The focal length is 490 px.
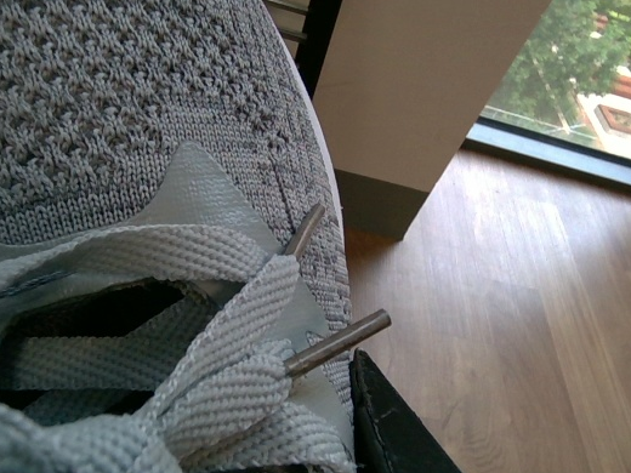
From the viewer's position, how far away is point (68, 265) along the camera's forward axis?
68 millimetres

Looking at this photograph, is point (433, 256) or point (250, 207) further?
point (433, 256)

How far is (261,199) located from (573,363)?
3.113 feet

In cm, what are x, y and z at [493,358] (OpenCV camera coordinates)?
(29.8, 20.5, 80.6)

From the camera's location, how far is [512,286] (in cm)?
100.5

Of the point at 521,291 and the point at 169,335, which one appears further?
the point at 521,291

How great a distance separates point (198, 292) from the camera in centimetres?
7.4

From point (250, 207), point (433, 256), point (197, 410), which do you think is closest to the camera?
point (197, 410)

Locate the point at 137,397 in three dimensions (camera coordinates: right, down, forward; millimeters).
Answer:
(-27, 25, 72)

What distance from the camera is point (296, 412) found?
0.071 metres

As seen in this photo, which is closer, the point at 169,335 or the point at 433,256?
the point at 169,335

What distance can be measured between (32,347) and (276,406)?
38mm

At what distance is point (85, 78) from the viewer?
8.8cm

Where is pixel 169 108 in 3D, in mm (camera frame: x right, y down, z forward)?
(-28, -24, 92)

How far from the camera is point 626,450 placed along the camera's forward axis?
73.5 cm

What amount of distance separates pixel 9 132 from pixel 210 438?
6.3cm

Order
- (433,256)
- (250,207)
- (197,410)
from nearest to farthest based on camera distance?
(197,410) < (250,207) < (433,256)

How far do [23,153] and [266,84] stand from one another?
0.048m

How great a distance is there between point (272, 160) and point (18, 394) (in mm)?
59

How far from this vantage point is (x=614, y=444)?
0.735m

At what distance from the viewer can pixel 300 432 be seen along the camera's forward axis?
6.9 cm

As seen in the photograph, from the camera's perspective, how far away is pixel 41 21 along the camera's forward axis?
8.9 cm

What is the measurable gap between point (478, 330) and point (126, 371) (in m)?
0.859
